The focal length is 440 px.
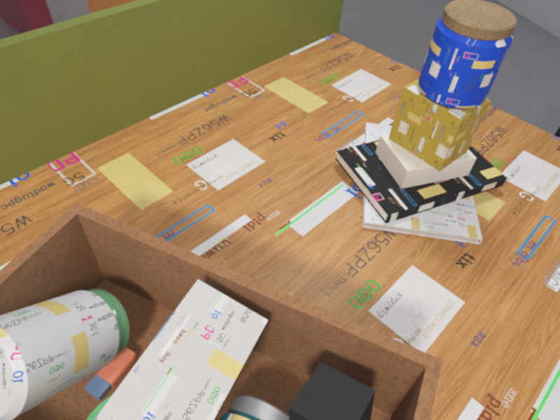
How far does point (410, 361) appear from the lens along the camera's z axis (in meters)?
0.360

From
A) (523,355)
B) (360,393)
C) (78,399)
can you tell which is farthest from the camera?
(523,355)

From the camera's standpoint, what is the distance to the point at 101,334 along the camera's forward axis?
397mm

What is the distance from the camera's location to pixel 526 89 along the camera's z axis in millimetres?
2436

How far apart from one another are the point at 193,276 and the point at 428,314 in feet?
0.940

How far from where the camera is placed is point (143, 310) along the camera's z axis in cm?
50.4

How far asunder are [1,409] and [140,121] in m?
0.516

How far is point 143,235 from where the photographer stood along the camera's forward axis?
0.429 metres

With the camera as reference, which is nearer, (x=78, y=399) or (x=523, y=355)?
(x=78, y=399)

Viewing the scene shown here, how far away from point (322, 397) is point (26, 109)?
0.536 m

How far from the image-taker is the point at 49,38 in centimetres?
56.8

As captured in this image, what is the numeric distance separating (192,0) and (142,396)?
598 millimetres

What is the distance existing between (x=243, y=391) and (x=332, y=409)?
0.137 metres

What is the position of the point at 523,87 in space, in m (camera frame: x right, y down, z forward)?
(1.356, -0.681, 2.445)

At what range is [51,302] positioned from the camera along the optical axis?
1.276 feet

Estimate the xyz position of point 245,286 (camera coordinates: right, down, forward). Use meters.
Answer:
(-0.031, 0.069, 0.396)

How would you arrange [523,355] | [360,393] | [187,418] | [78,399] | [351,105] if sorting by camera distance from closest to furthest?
[187,418], [360,393], [78,399], [523,355], [351,105]

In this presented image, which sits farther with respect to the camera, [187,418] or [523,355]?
[523,355]

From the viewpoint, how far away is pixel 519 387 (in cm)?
47.1

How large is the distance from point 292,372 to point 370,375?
9.4 cm

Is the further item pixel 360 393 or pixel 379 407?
pixel 379 407

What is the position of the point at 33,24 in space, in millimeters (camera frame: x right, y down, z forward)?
(-1320, -994, 2347)

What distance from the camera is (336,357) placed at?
410 millimetres
